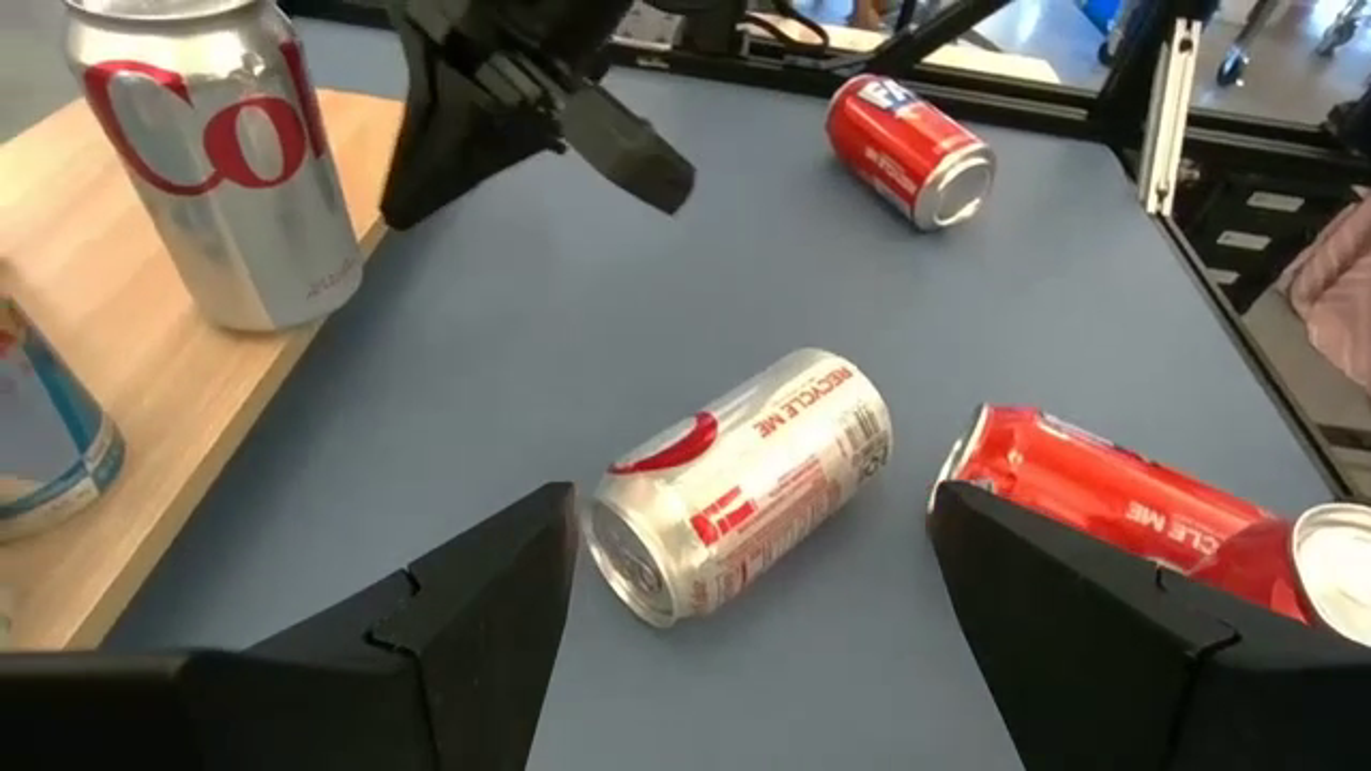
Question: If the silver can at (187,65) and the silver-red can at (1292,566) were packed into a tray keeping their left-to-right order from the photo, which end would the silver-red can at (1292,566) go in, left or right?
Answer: Right

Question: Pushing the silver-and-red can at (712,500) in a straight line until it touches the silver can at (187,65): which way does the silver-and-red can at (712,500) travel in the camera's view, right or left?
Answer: Left

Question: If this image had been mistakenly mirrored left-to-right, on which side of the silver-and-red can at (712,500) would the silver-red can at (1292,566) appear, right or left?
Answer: Left

